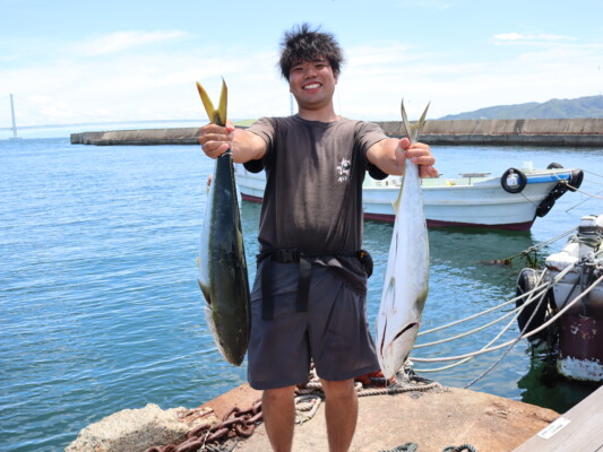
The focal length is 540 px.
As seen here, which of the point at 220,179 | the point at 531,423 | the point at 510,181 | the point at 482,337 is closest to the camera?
the point at 220,179

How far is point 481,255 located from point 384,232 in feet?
12.2

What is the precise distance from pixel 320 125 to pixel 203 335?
6.40 meters

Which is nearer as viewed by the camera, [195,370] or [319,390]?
[319,390]

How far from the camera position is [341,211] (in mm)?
2797

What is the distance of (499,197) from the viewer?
15.5 m

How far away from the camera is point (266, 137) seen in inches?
109

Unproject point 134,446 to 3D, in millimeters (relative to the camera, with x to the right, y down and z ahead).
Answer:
(-1239, 1637, 4053)

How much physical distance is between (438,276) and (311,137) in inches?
373

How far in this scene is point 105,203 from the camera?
2323 cm

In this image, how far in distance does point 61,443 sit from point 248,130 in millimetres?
4644

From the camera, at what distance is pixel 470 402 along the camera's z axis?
170 inches

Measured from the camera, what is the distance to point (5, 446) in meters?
5.73

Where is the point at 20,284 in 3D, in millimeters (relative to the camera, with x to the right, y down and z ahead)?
(-5869, 1218, 11502)

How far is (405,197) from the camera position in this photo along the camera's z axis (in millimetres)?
2559

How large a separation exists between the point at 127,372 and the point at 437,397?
14.9ft

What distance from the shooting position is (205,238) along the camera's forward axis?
2.73 metres

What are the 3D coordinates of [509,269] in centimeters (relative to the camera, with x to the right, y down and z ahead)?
(460, 96, 1192)

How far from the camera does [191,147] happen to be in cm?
7588

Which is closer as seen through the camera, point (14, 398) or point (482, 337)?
point (14, 398)

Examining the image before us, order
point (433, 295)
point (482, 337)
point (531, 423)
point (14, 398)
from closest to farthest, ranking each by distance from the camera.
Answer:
point (531, 423) → point (14, 398) → point (482, 337) → point (433, 295)

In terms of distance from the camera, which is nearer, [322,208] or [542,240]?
[322,208]

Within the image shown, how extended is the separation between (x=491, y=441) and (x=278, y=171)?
2.47m
